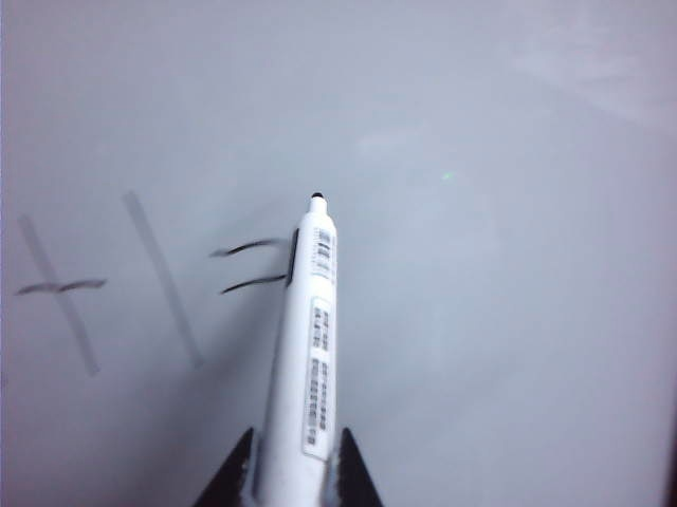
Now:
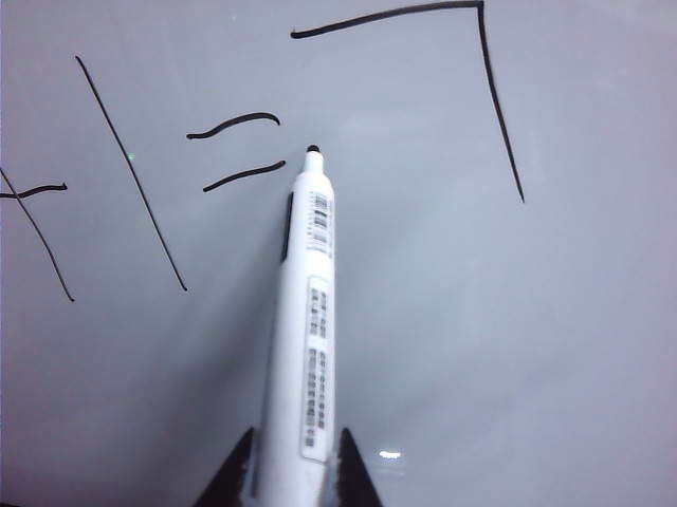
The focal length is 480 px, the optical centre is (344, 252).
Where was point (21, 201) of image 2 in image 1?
[60, 294]
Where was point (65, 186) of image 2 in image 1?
[104, 281]
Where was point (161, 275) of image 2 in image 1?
[176, 355]
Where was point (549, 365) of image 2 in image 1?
[490, 431]
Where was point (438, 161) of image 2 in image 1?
[403, 280]
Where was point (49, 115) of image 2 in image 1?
[97, 232]
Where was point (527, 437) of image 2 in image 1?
[476, 489]
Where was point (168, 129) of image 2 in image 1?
[196, 247]
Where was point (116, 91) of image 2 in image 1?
[157, 219]
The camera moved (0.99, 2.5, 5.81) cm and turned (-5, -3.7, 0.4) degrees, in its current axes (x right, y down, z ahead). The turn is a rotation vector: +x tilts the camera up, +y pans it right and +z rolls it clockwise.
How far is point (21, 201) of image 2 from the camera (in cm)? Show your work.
Match in image 1: (60, 294)
Lens distortion: small
With the camera's turn undone = (60, 294) rotated by (5, 3.7, -0.4) degrees = (102, 253)
Shift in x = 102 − 21 = 81 px
Pixels from centre = 102 − 344 = -242 px
Depth = (focal length × move right − pixels from centre × move ahead) ÷ shift = (480 × 0.99 − (-242) × 5.81) ÷ 81 = (475.2 − (-1406.02)) ÷ 81 = 1881.22 ÷ 81 = 23.2 cm
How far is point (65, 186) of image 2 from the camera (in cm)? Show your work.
Match in image 1: (104, 281)
Lens distortion: small
With the camera's turn undone = (104, 281) rotated by (5, 3.7, -0.4) degrees = (142, 240)
Shift in x = 142 − 65 = 77 px
Pixels from centre = 142 − 344 = -202 px
Depth = (focal length × move right − pixels from centre × move ahead) ÷ shift = (480 × 0.99 − (-202) × 5.81) ÷ 77 = (475.2 − (-1173.62)) ÷ 77 = 1648.82 ÷ 77 = 21.4 cm
